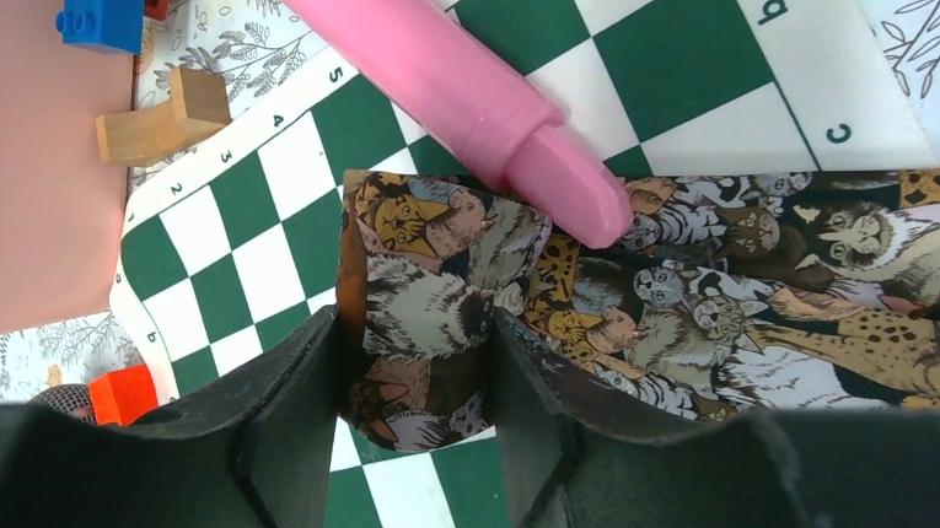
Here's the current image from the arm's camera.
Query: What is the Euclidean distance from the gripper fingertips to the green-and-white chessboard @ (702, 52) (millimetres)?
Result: 110 mm
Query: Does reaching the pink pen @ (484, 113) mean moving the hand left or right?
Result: Right
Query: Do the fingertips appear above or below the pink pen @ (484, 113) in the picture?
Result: Below
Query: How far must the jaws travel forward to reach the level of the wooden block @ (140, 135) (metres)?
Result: 0.139 m
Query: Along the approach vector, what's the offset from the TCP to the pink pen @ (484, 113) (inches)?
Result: 1.8 in
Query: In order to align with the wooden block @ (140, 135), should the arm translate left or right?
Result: Left
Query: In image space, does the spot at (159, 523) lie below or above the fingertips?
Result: Below
